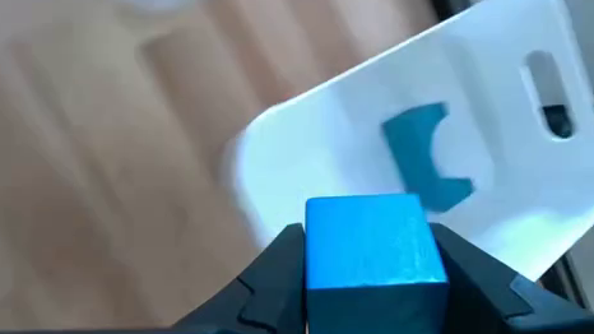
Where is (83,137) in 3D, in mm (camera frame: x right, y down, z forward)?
(-100, -14, 200)

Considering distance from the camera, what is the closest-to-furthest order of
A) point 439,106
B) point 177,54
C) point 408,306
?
point 408,306, point 177,54, point 439,106

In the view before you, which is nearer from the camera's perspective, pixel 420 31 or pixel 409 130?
pixel 409 130

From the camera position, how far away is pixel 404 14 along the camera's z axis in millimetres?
270

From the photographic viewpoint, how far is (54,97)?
19.6 centimetres

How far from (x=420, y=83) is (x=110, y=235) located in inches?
8.03

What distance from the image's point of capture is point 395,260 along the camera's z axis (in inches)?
3.24

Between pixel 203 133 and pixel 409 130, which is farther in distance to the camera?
pixel 409 130

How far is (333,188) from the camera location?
0.247 meters

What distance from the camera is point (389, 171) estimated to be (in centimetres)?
26.2

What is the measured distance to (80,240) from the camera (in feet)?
0.654

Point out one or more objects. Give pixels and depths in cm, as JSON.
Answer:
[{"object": "blue block", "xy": [374, 275], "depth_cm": 8.0}]

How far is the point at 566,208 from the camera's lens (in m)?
0.242

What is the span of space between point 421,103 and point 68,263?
0.723 feet

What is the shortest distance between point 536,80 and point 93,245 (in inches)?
10.37

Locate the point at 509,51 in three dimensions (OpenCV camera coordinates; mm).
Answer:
(130, -71, 244)

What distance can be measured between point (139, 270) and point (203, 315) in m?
0.161

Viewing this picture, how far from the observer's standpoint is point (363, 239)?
8.8 centimetres
